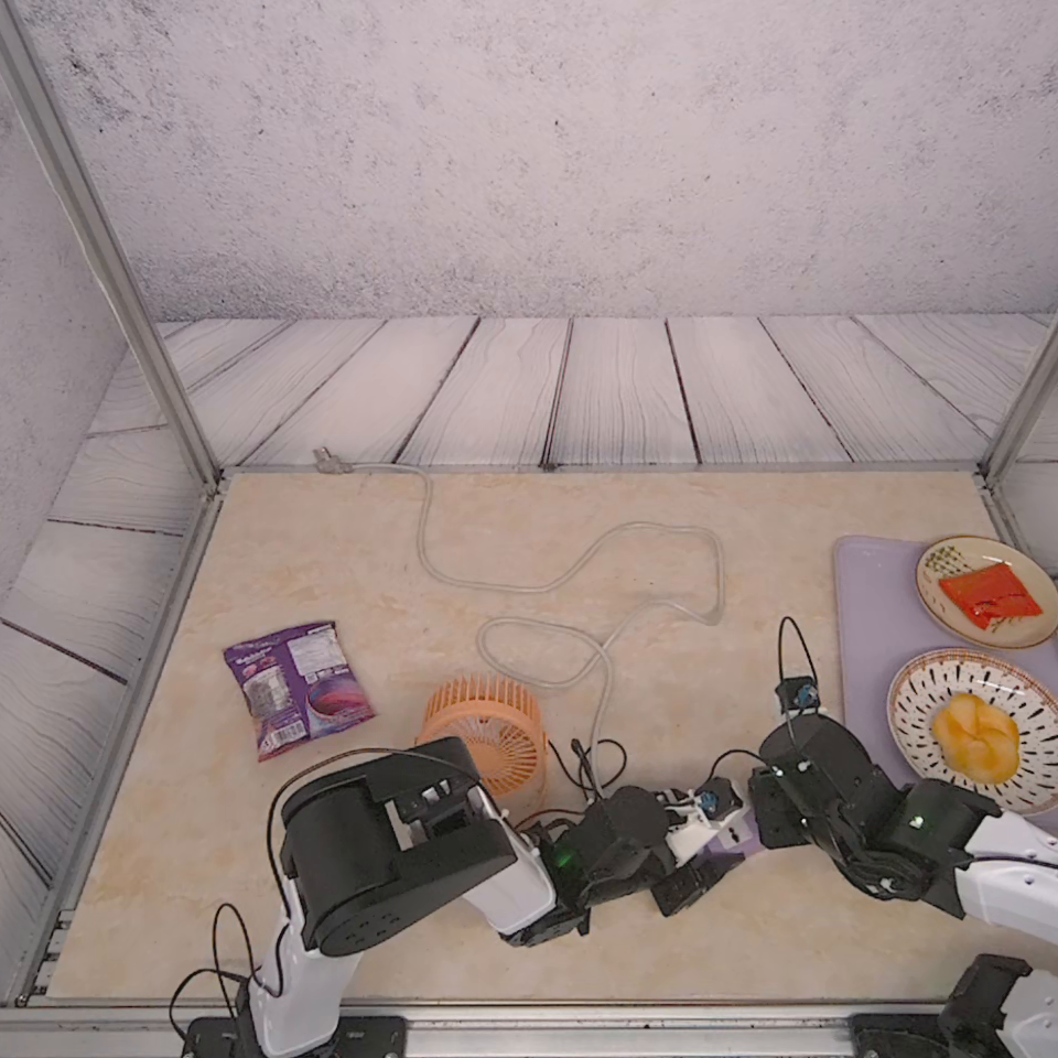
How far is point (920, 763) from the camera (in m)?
0.92
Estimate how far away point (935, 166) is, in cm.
93.1
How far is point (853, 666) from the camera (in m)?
1.00
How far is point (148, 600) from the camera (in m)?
1.12
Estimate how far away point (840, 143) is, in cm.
91.3
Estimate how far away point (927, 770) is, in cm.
91.0
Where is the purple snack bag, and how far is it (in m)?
(301, 684), 0.969 m
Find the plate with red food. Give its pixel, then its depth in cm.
(988, 593), 105.9 cm
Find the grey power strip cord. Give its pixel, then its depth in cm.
(520, 643), 104.5 cm
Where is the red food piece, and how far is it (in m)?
(990, 594), 1.059 m
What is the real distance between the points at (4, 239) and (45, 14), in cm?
22.0
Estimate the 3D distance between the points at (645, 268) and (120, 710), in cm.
85.4
